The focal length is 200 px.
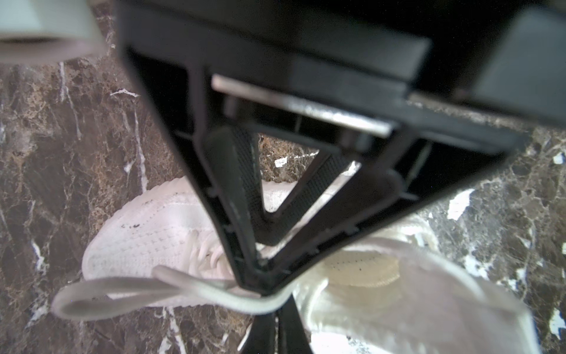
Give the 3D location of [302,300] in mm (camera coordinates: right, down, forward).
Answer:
(13, 56, 96)

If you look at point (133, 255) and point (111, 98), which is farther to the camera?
point (111, 98)

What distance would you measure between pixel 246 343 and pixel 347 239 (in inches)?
1.73

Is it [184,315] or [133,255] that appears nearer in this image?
[133,255]

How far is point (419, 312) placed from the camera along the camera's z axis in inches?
2.99

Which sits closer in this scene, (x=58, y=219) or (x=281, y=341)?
(x=281, y=341)

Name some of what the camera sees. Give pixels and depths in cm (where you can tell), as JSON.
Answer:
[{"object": "white lace", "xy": [214, 294]}, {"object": "shoe", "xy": [138, 239], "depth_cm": 14.7}]

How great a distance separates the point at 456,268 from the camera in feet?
0.200

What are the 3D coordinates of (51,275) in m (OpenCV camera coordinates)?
(-0.209, 0.086, 0.185)

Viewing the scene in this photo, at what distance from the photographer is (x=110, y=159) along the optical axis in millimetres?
180

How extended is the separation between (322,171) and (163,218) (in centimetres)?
12.2

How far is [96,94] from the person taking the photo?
182 mm

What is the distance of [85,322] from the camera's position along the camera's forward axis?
0.182 meters

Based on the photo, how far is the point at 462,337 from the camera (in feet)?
0.207

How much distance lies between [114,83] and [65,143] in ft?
0.232

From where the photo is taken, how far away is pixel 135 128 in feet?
0.586

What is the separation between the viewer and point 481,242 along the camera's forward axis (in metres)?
0.157

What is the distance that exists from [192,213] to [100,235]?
75 mm
